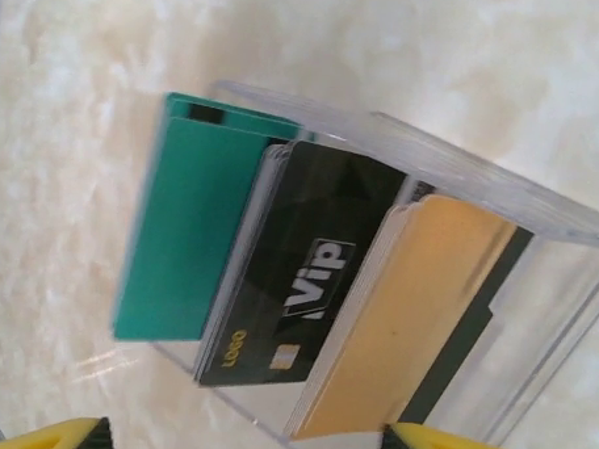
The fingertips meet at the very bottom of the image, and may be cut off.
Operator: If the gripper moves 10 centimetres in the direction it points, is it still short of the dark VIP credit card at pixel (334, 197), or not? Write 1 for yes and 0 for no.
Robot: 0
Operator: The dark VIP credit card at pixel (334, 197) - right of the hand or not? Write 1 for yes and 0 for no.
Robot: 1
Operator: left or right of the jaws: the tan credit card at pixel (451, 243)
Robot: Right
